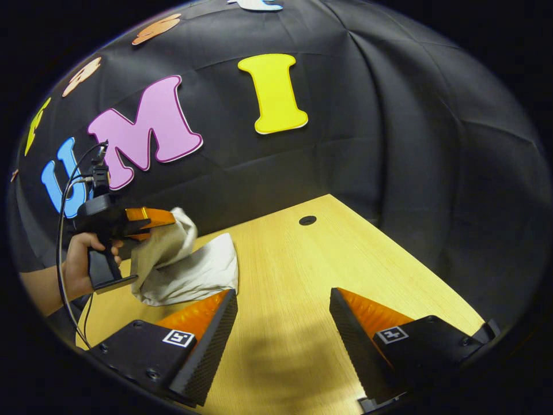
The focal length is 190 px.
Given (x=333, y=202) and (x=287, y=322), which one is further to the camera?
(x=333, y=202)

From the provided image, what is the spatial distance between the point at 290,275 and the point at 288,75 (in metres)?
0.624

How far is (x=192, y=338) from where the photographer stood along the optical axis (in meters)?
0.066

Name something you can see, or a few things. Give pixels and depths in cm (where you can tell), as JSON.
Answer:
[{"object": "tabletop", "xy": [298, 288], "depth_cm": 32.4}, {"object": "trousers", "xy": [189, 271]}]

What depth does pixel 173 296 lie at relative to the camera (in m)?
0.357

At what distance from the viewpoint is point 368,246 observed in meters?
0.368

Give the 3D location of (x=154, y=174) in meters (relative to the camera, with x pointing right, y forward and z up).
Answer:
(-0.377, 0.470, 0.119)

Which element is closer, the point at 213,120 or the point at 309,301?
the point at 309,301

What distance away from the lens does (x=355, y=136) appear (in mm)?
550

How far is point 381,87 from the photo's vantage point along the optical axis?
418 millimetres

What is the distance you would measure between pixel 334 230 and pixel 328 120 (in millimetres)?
396

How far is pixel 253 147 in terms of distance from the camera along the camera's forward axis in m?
0.521

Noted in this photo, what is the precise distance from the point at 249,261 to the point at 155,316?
12.54 inches

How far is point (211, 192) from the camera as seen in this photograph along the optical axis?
1.829ft

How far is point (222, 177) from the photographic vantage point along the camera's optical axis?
1.781 feet

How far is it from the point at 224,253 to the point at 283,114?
1.589 ft

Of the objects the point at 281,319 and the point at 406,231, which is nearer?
the point at 281,319

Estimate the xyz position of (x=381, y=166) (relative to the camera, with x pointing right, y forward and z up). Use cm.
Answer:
(37.4, 57.0, 17.0)
